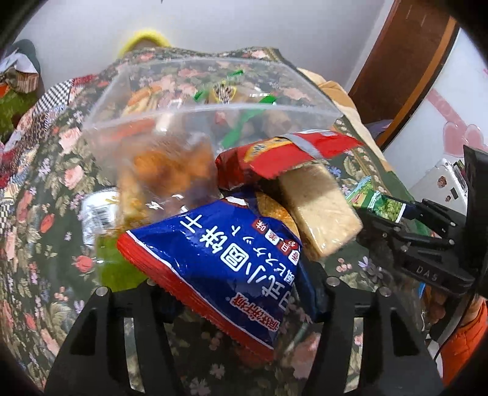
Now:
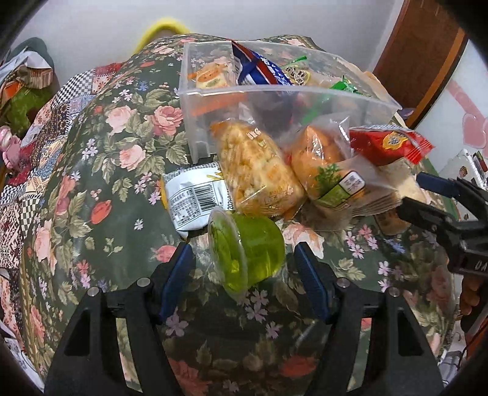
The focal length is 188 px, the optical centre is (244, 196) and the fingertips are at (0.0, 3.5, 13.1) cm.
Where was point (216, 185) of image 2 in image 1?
[111, 207]
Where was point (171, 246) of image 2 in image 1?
[86, 256]
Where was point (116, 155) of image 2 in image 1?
[63, 174]
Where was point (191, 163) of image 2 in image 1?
[110, 184]
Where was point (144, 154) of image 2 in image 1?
[82, 174]
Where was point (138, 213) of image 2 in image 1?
[69, 226]
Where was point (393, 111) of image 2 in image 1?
[332, 119]
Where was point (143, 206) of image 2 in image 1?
[73, 221]
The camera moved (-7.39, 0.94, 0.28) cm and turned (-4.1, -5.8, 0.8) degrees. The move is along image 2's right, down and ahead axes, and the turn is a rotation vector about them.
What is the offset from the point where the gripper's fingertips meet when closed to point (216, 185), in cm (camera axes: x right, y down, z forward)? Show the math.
In image 1: (111, 207)
Lens distortion: too large to triangulate
Depth by eye ~ 12.9 cm
Right of the camera = (x - centre x) * depth / focal length = (216 - 244) * 12.9 / 188 = -1.9 cm
Down from the camera = (y - centre y) * depth / focal length = (185 - 196) * 12.9 / 188 = -0.8 cm
Offset = (right, down, depth) - fingertips = (-1.9, -0.8, 12.9) - (0.0, 3.5, 13.1) = (-1.9, -4.3, -0.2) cm
Between the fingers? no
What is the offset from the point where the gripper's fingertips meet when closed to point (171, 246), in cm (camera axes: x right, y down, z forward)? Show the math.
In image 1: (86, 256)
Lens distortion: too large to triangulate
Depth by eye ~ 13.1 cm
Right of the camera ~ -5.5 cm
Down from the camera ~ 3.8 cm
Offset = (right, down, depth) - fingertips = (-5.5, 3.8, 13.1) - (0.0, 3.5, 13.1) = (-5.5, 0.3, 0.0) cm
Between the fingers? no
